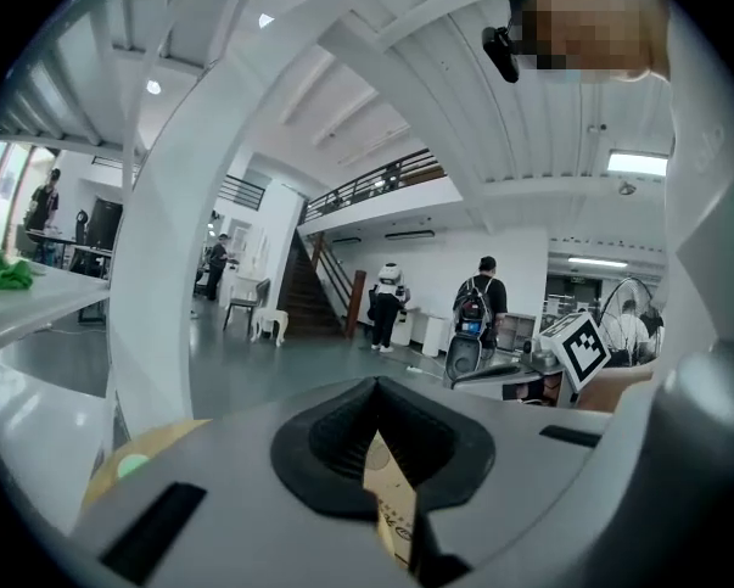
Give the depth of the surface at x=346, y=119 relative to the camera. Roughly is fine. -> roughly 4.0 metres
Tell me if the surface at x=517, y=315 is farther away than the surface at x=522, y=184. Write 1 for yes and 0 for no. -> 1
Give me the direct distance from the surface at x=436, y=175 to the surface at x=346, y=119. Roughly is fine. -> roughly 3.7 metres
Measure how far the surface at x=497, y=386 and the surface at x=408, y=199 are from each other. Roughly is fine. -> roughly 3.3 metres
Give me the depth of the surface at x=436, y=175. Roughly is fine. -> roughly 2.8 metres
What's the distance from my viewpoint to the surface at x=408, y=199? Roughly is fine. -> roughly 2.9 metres
Compare the depth of the surface at x=231, y=149 and the surface at x=497, y=386; which is closer to the camera? -> the surface at x=497, y=386
